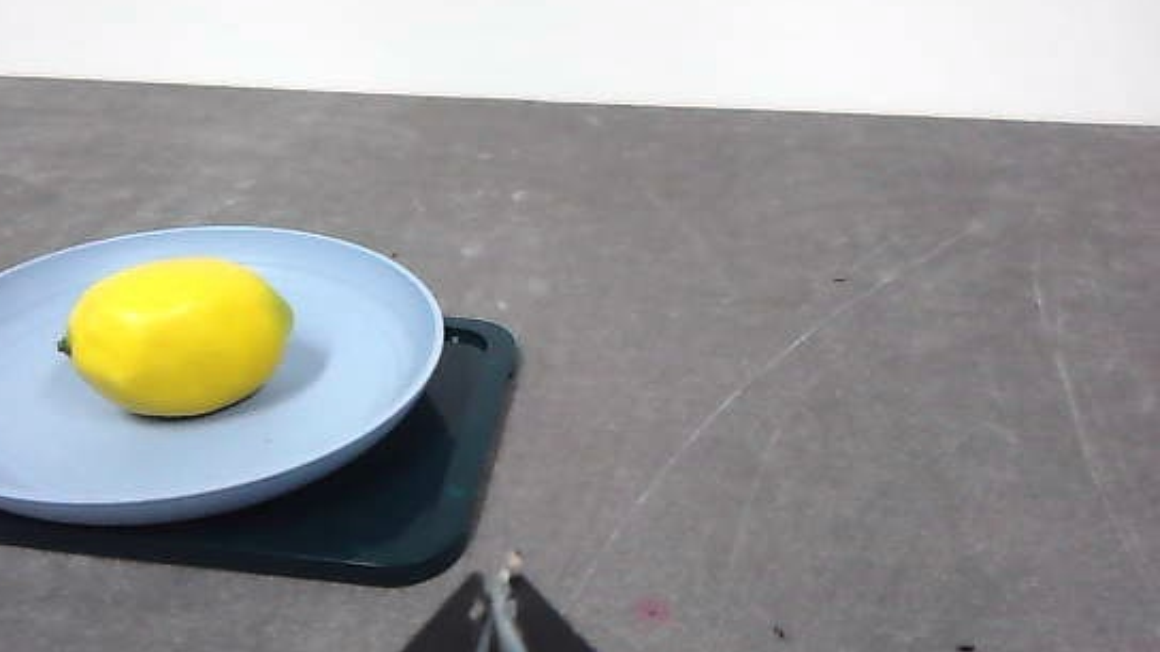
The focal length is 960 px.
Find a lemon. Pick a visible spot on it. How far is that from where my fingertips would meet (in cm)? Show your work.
Where the fingertips would meet: pixel (502, 643), depth: about 12.3 cm
Lemon: pixel (182, 335), depth: about 32.6 cm
Forward = object depth - fingertip depth = 32.6 - 12.3 = 20.3 cm
Right of the fingertips: about -10.7 cm
Down from the fingertips: about -5.6 cm
Total distance = sqrt(forward^2 + right^2 + down^2) = sqrt(20.3^2 + (-10.7)^2 + (-5.6)^2) = 23.6 cm
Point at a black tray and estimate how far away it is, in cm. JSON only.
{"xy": [389, 520], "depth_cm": 31.4}
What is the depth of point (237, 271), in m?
0.351
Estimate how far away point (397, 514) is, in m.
0.316
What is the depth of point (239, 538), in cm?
30.6
